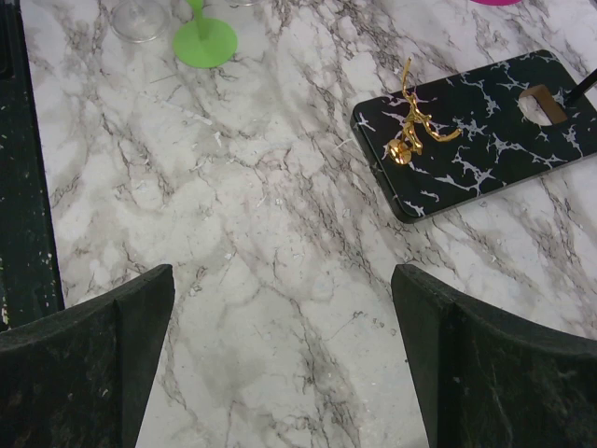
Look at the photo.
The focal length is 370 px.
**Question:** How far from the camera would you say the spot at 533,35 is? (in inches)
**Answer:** I'd say 18.2 inches.

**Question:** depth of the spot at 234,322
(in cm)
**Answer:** Its depth is about 32.9 centimetres.

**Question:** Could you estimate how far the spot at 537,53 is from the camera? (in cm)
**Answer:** 42.7 centimetres or so.

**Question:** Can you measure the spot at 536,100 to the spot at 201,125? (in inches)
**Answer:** About 14.6 inches.

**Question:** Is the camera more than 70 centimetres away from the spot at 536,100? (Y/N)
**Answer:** N

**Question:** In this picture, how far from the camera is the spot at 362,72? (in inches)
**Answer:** Maybe 16.8 inches.

